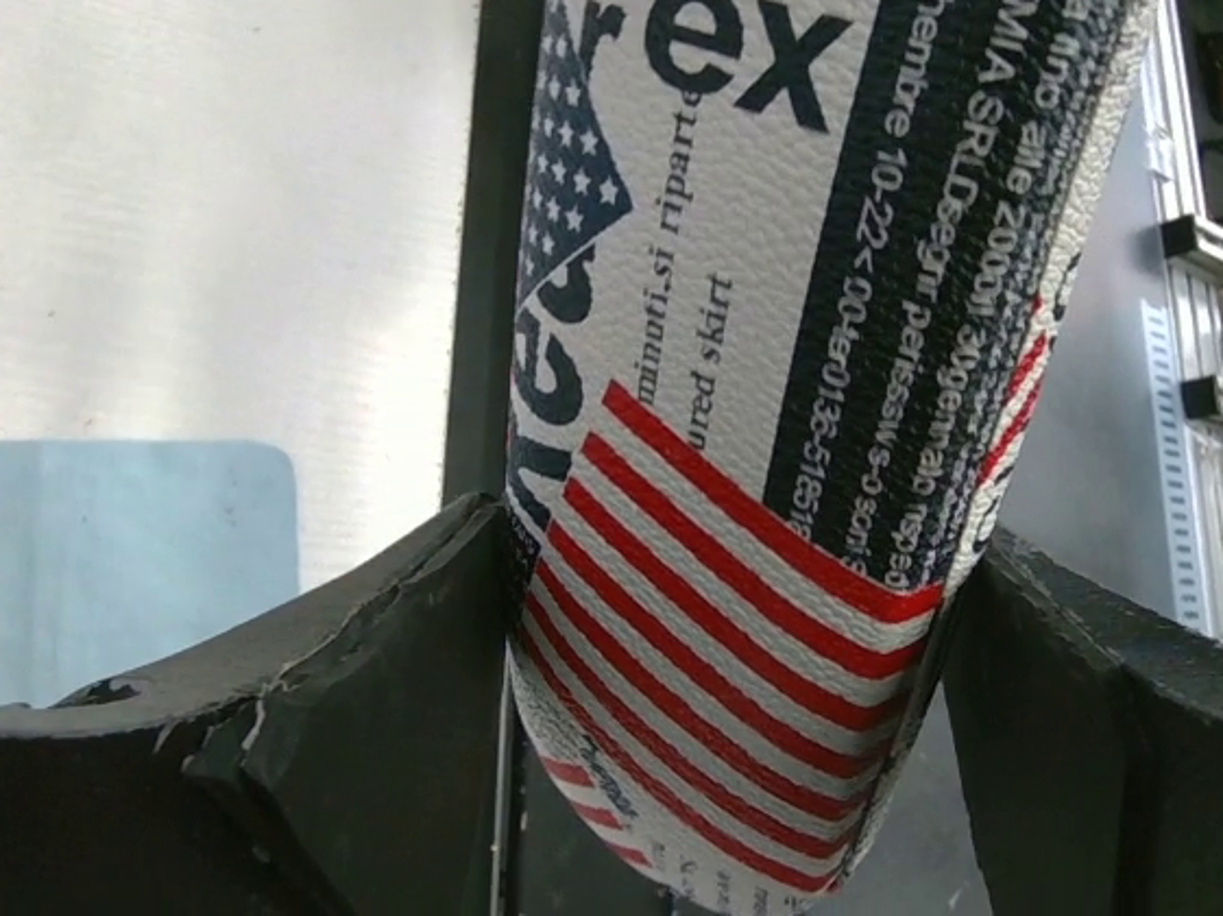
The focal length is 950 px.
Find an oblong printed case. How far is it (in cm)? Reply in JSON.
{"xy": [779, 195], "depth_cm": 9.5}
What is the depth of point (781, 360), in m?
0.101
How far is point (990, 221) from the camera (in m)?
0.091
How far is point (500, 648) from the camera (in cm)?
13.3
